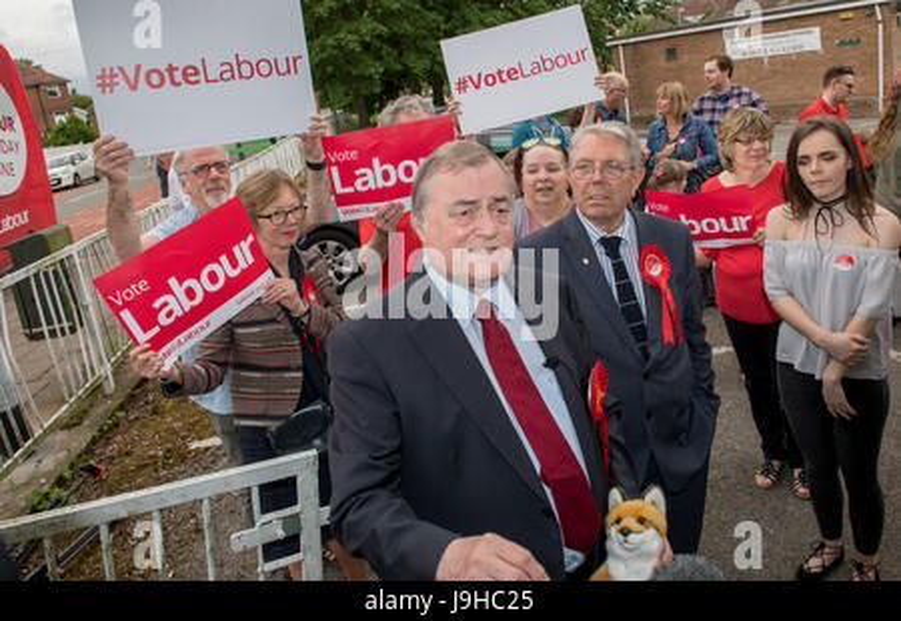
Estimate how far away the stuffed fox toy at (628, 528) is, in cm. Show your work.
Edges: (652, 486), (631, 580)
Actual size ≈ 21.4 cm
Size in the image = sqrt((652 - 631)^2 + (580 - 486)^2) = 96 px
Focal length ≈ 680 px
Depth = focal length * actual size / size in the image = 680 * 21.4 / 96 = 151.6 cm
